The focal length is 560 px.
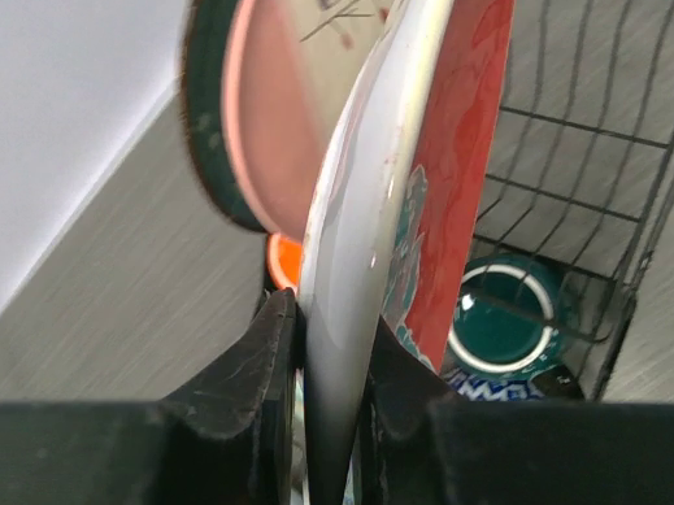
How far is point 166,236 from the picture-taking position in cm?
65.9

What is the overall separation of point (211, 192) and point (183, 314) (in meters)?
0.36

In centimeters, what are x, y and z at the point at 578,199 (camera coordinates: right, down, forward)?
(19.2, -4.2, 44.6)

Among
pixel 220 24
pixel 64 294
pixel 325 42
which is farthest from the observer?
pixel 64 294

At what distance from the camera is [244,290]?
0.60 meters

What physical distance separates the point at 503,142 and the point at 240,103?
276 millimetres

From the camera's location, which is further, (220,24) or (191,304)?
(191,304)

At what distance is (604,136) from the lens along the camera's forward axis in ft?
1.44

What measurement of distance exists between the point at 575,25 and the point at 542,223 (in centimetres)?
16.3

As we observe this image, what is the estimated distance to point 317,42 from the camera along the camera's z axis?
11.99 inches

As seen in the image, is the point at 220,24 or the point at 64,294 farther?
the point at 64,294

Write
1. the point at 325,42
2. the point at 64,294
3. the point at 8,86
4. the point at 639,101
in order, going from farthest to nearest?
1. the point at 64,294
2. the point at 8,86
3. the point at 639,101
4. the point at 325,42

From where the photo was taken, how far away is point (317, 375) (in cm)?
10.4

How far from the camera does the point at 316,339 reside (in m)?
0.10

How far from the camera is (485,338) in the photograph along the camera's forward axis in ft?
1.21

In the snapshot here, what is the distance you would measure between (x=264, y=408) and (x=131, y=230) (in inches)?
25.88

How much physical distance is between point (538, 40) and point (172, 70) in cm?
41.3

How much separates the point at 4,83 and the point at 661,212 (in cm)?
60.6

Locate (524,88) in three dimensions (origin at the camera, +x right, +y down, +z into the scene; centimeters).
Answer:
(15.7, -13.7, 46.9)

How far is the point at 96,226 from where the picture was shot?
71.9 centimetres

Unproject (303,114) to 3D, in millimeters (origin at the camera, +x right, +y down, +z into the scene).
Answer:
(-19, -78, 316)

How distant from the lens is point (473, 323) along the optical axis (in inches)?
14.65

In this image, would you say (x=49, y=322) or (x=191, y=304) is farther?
(x=49, y=322)
